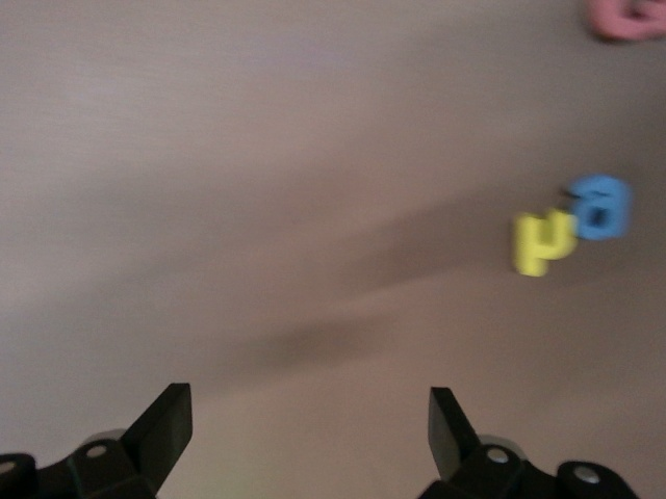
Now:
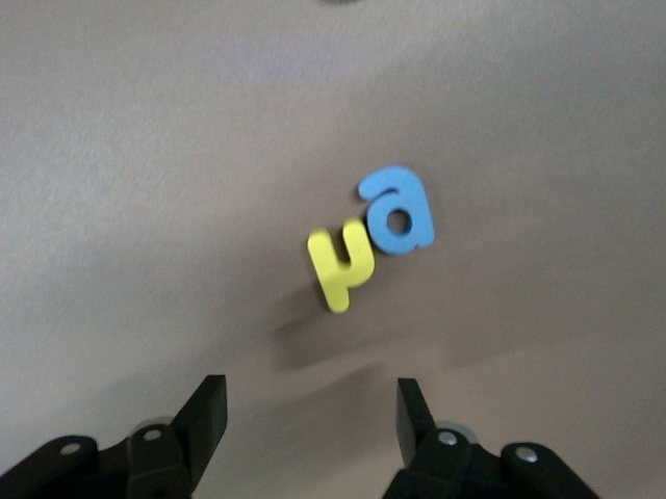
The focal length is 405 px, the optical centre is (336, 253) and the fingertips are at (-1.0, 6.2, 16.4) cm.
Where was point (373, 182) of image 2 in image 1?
[588, 184]
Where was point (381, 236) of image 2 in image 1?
[582, 225]
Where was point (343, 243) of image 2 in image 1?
[551, 226]
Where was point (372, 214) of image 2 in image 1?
[581, 209]
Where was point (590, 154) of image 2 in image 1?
out of view
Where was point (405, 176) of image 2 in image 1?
[618, 185]
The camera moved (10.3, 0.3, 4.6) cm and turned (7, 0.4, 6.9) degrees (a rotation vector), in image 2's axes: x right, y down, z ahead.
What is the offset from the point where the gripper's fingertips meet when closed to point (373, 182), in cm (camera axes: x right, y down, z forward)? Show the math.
In image 1: (588, 184)
Lens distortion: small
Corrected for the turn = (588, 184) rotated by (-7, -0.4, -6.9) degrees = (573, 205)
Disparity in x = 573 − 373 = 200 px
Pixels from centre = 573 − 336 = 237 px
Depth = (focal length × move right − pixels from centre × move ahead) / disparity = (405 × 10.3 − 237 × 4.6) / 200 = (4171.5 − 1090.2) / 200 = 3081.3 / 200 = 15.4 cm
Right of the camera = (x − centre x) × depth / focal length = (373 − 336) × 15.4 / 405 = 1.4 cm
Down from the camera = (y − centre y) × depth / focal length = (182 − 253) × 15.4 / 405 = -2.7 cm
Offset = (right, down, depth) − fingertips = (1.4, -2.7, 15.4) − (-1.0, 6.2, 16.4) = (2.4, -8.9, -1.0) cm
Between the fingers? no
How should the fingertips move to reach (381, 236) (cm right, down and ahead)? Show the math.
In image 1: (582, 225)
Lens distortion: small
Corrected for the turn = (582, 225) rotated by (-7, -0.4, -6.9) degrees = (575, 246)
Disparity in x = 575 − 381 = 194 px
Pixels from centre = 575 − 336 = 239 px
Depth = (focal length × move right − pixels from centre × move ahead) / disparity = (405 × 10.3 − 239 × 4.6) / 194 = (4171.5 − 1099.4) / 194 = 3072.1 / 194 = 15.8 cm
Right of the camera = (x − centre x) × depth / focal length = (381 − 336) × 15.8 / 405 = 1.8 cm
Down from the camera = (y − centre y) × depth / focal length = (236 − 253) × 15.8 / 405 = -0.7 cm
Offset = (right, down, depth) − fingertips = (1.8, -0.7, 15.8) − (-1.0, 6.2, 16.4) = (2.8, -6.9, -0.6) cm
Between the fingers? no
